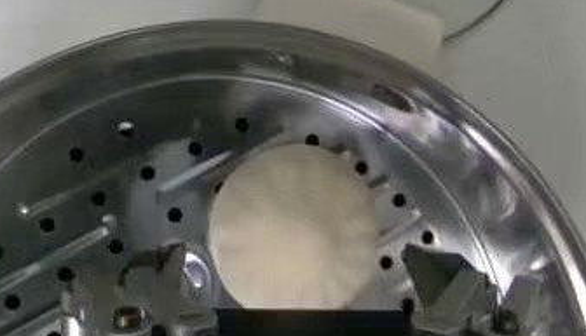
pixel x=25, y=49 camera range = 39 cm.
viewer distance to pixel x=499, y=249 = 26 cm.
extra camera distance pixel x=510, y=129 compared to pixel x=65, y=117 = 21 cm.
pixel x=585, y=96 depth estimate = 47 cm.
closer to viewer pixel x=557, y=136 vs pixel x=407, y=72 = Pixel x=407, y=72.
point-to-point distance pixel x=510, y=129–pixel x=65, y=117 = 35 cm.
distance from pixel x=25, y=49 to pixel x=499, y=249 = 34 cm.
